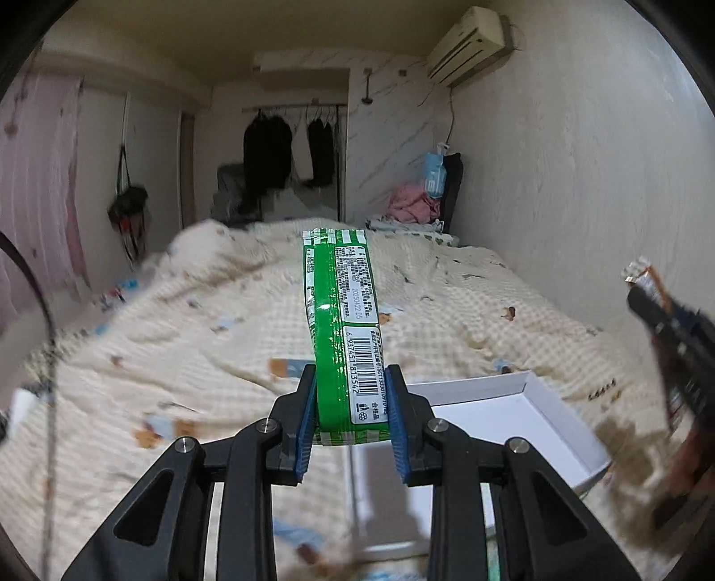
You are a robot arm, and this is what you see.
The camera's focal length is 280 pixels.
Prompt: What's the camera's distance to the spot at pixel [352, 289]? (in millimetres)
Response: Estimated at 141 millimetres.

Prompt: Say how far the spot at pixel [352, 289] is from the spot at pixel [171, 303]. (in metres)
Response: Roughly 0.578 metres.

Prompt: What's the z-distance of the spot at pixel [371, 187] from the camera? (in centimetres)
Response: Close to 196.6 centimetres.

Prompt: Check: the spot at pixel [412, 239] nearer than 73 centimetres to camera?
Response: no

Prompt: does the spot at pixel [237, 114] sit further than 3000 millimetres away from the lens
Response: no

